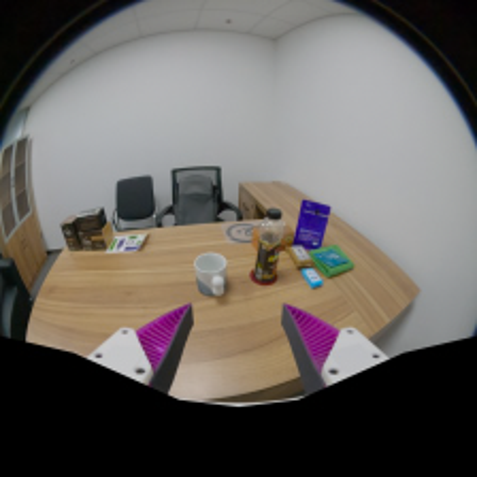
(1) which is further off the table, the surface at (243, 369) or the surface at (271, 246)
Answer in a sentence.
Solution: It's the surface at (271, 246).
